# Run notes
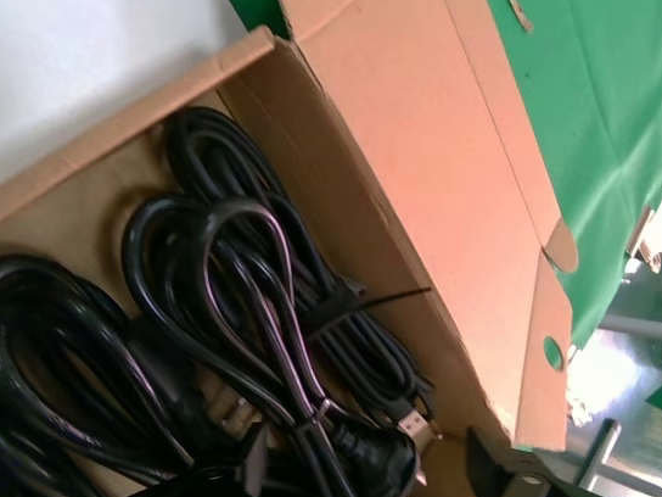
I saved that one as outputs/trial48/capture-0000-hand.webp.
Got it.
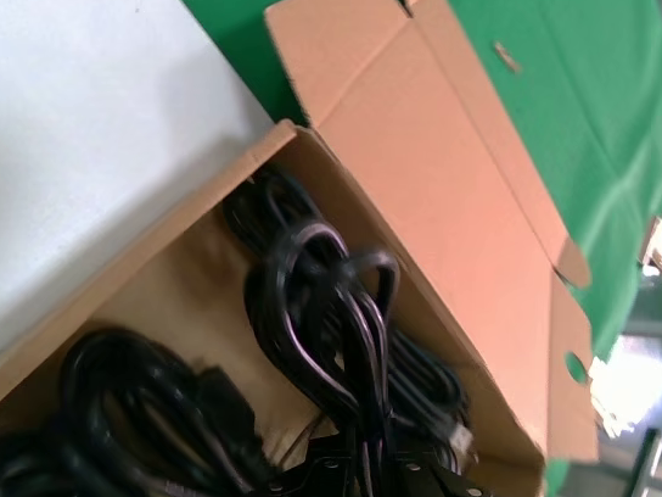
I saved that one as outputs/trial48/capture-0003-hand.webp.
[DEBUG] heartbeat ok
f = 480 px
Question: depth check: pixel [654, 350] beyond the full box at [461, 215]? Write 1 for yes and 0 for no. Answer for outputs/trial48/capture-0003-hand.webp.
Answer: 1

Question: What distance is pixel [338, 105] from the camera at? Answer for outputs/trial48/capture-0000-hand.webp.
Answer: About 0.18 m

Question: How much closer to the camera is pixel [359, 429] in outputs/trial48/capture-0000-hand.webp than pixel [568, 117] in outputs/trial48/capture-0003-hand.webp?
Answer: 0.25 m

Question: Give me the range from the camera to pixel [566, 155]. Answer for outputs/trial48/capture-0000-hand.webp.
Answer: About 0.41 m

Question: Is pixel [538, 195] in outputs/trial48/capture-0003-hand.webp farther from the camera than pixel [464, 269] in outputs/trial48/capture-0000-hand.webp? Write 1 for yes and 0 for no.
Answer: 1

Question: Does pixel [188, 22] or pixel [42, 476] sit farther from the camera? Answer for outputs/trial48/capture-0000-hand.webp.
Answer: Pixel [188, 22]

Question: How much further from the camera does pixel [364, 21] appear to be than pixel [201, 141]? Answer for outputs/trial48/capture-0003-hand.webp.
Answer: About 0.04 m

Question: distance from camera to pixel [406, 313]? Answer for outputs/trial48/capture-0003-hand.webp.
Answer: About 0.25 m

